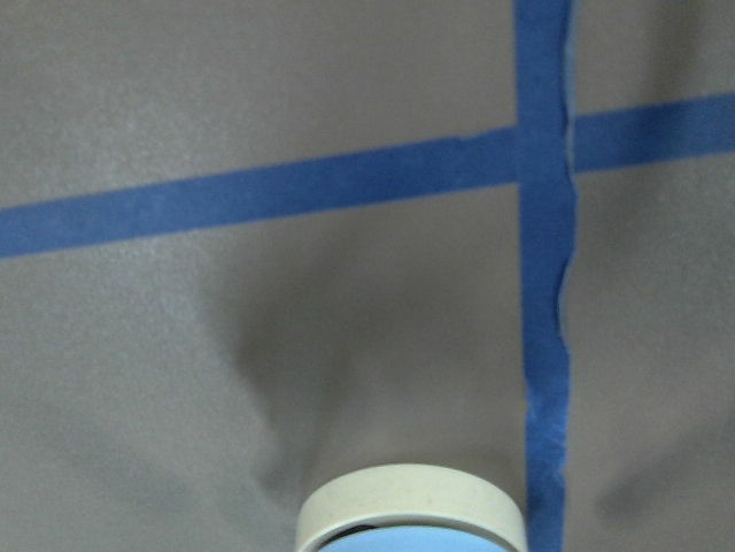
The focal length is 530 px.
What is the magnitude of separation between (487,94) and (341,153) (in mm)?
28

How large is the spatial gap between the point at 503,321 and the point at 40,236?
102 mm

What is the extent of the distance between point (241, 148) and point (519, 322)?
71 mm

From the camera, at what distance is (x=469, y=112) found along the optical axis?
0.095 m

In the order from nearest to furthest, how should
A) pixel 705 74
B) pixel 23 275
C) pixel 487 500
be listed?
pixel 705 74
pixel 23 275
pixel 487 500

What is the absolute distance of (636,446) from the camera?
5.74 inches

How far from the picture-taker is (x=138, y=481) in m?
0.161

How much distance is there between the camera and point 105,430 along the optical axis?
5.82 inches

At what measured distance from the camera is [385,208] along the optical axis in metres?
0.107

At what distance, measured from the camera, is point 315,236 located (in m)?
0.111

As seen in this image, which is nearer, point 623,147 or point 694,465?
point 623,147

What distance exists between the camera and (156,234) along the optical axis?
112 mm

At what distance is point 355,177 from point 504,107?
1.18 inches

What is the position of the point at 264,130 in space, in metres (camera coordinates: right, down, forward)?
(-0.019, -0.027, 0.098)

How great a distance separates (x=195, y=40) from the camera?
0.294 feet

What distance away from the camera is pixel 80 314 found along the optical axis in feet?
0.409

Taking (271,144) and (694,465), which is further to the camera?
(694,465)

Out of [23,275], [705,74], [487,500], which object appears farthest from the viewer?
[487,500]

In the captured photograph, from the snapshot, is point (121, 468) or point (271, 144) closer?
point (271, 144)

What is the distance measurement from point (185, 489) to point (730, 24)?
17.3 cm

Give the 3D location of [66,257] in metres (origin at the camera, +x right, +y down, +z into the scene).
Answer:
(-0.065, -0.005, 0.116)

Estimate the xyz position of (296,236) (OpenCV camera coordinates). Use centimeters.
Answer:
(-1.5, -0.9, 11.1)

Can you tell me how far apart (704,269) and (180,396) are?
0.418 feet
